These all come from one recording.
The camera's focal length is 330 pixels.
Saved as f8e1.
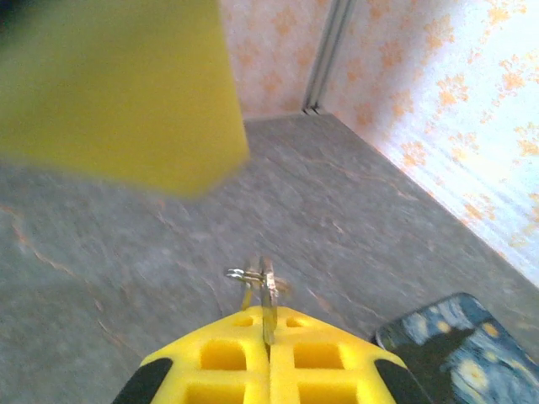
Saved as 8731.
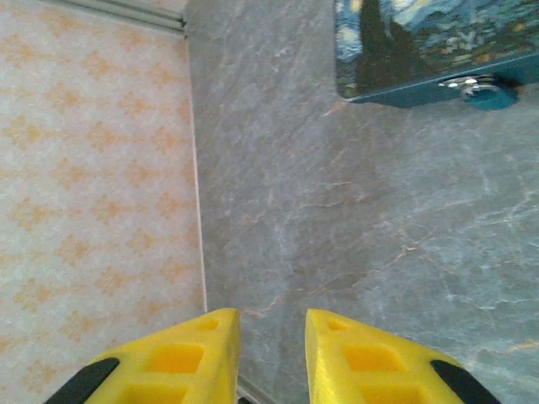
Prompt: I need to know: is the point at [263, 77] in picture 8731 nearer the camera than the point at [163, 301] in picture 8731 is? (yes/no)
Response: yes

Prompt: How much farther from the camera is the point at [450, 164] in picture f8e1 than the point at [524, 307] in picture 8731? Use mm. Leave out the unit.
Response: 318

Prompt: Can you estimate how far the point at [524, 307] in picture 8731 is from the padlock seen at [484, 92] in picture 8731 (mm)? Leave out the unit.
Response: 150

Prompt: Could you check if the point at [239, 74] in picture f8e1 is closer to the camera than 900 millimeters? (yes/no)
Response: yes

